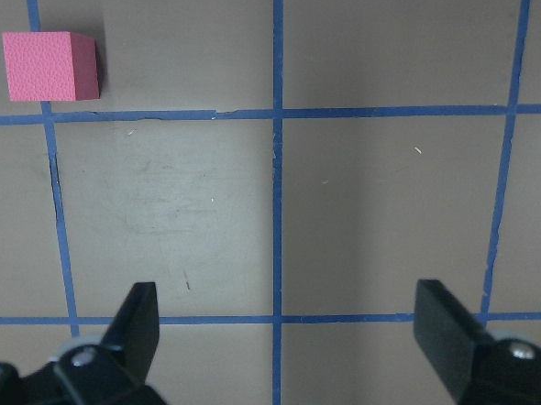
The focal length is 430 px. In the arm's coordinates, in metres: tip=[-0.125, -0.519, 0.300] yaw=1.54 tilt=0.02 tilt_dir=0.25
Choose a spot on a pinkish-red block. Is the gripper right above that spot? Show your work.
Pinkish-red block: pixel (50, 66)
Going straight down, the gripper lands at: (270, 155)
Offset right in the image ≈ -0.193 m
Offset up in the image ≈ 0.093 m
Image right, in the arm's axes = (cos(yaw), sin(yaw)) = (cos(1.54), sin(1.54)) = (0.031, 1.000)
Image up, in the arm's axes = (-sin(yaw), cos(yaw)) = (-1.000, 0.031)
Move = offset right × image right + offset up × image up = -0.193 × (0.031, 1.000) + 0.093 × (-1.000, 0.031) = (-0.099, -0.190) m
Target = tip + move = (-0.125, -0.519) + (-0.099, -0.190) = (-0.224, -0.709) m
Length of the move = √((-0.099)² + (-0.190)²) = 0.214 m
Lined up (within 0.02 m)? 0.214 ≥ 0.02, so no
